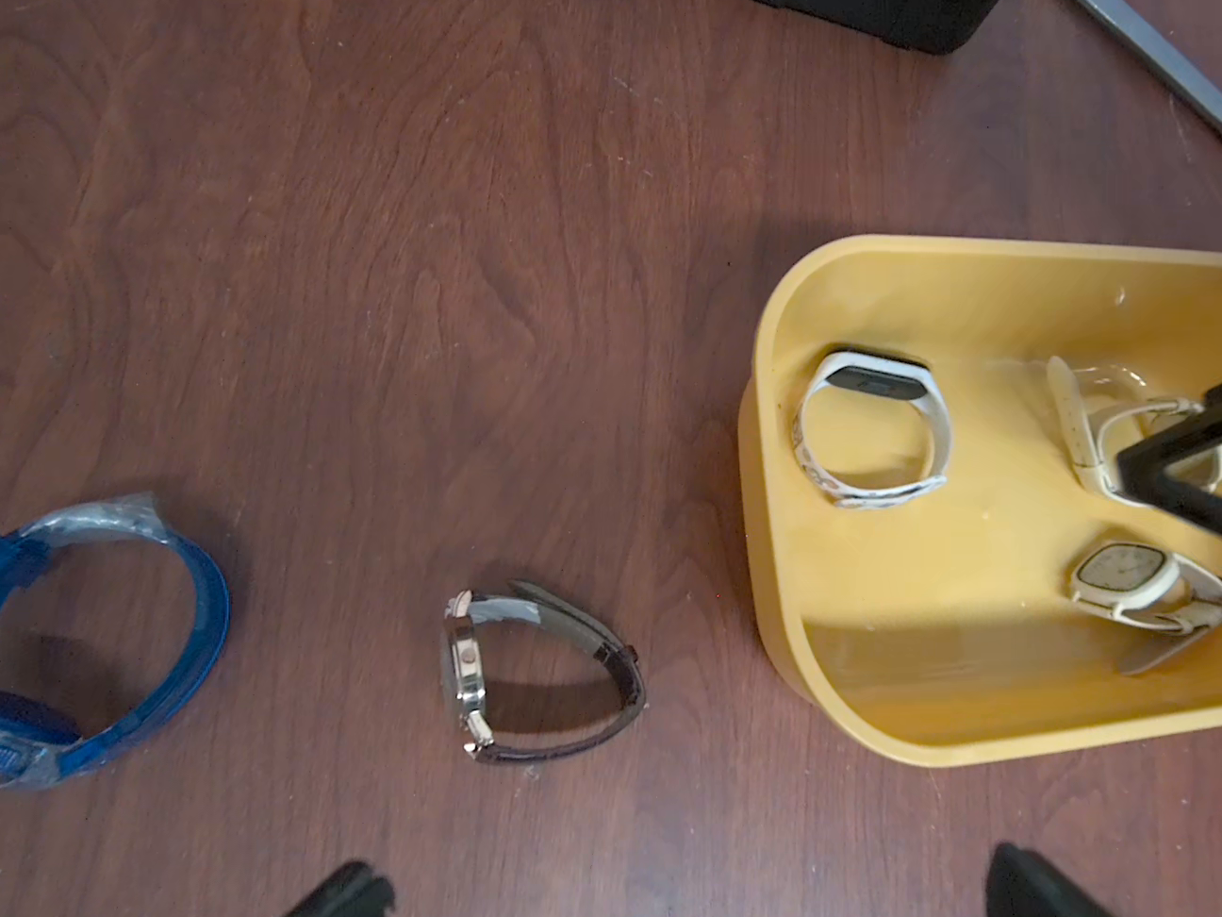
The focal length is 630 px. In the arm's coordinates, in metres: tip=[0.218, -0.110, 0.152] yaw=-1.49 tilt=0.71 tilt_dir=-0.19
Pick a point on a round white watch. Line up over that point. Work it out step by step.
Round white watch: at (856, 371)
Where the gripper would land: (609, 743)
Error right in the picture ~ 0.095 m
Error up in the picture ~ 0.136 m
Picture right, in the arm's axes = (cos(yaw), sin(yaw)) = (cos(-1.49), sin(-1.49)) = (0.081, -0.997)
Picture up, in the arm's axes = (-sin(yaw), cos(yaw)) = (0.997, 0.081)
Move = error right * picture right + error up * picture up = 0.095 * (0.081, -0.997) + 0.136 * (0.997, 0.081) = (0.143, -0.084) m
New position = tip + move = (0.218, -0.110) + (0.143, -0.084) = (0.361, -0.194) m
Distance to move = sqrt(0.143**2 + (-0.084)**2) = 0.166 m
Lined up before the move (within 0.02 m)? 0.166 >= 0.02, so no
